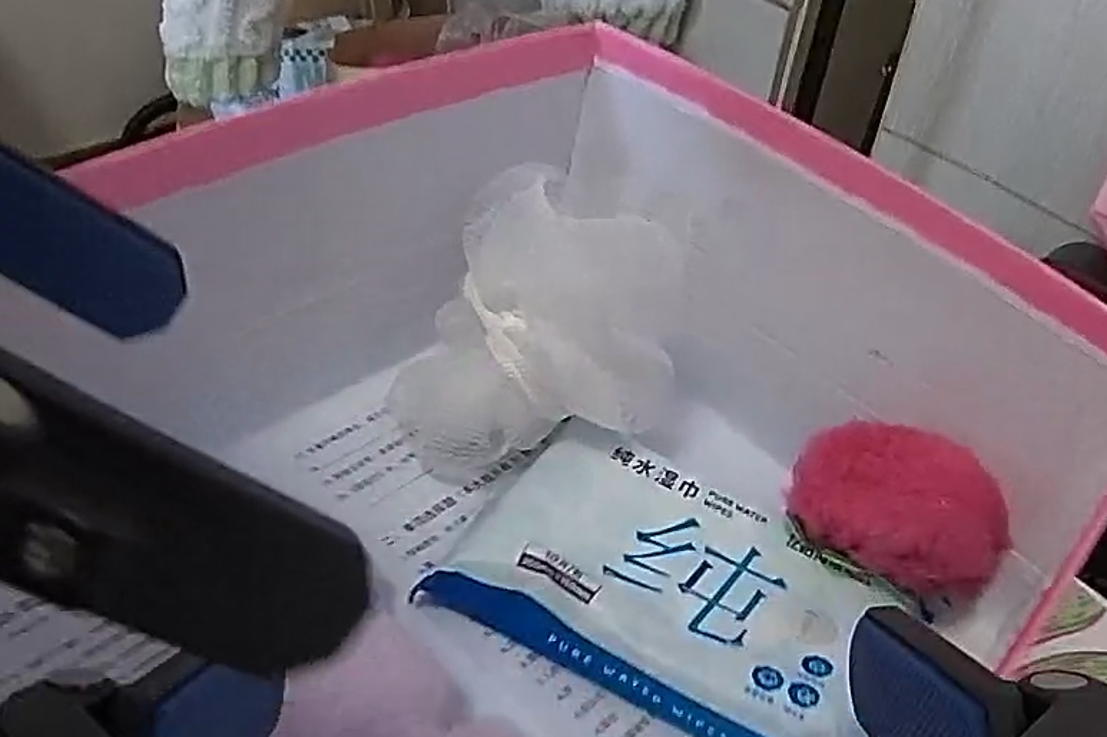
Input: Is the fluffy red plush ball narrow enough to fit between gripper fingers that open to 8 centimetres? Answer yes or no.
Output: yes
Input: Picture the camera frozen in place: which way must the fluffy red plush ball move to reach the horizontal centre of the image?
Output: left
